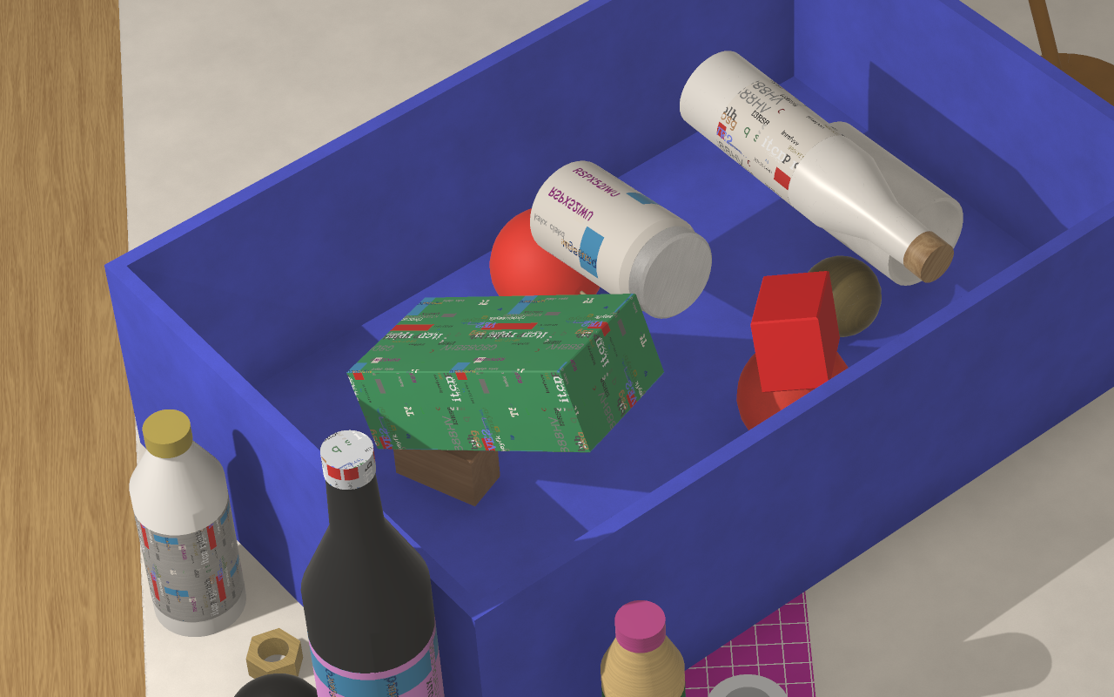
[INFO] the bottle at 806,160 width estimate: 0.2 feet
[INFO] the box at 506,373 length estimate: 0.7 feet
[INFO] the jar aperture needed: 0.2 feet
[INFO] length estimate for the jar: 0.4 feet
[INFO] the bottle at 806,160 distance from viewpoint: 7.3 feet
